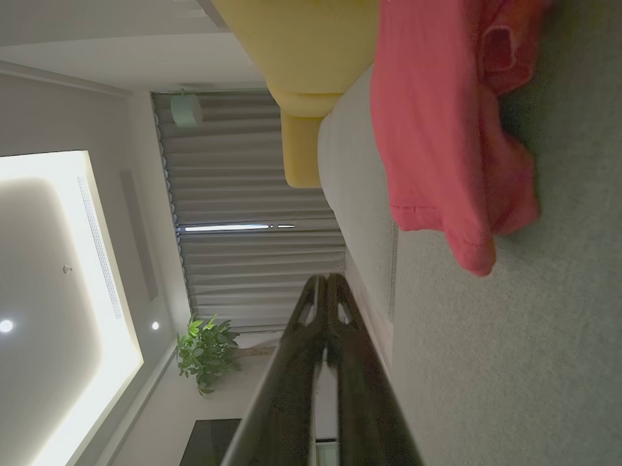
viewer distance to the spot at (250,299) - 13.7 feet
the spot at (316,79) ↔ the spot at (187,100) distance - 7.7 feet
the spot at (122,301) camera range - 10.4 feet
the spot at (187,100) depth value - 10.0 feet
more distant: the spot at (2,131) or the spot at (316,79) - the spot at (2,131)
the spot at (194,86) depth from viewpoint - 10.6 feet
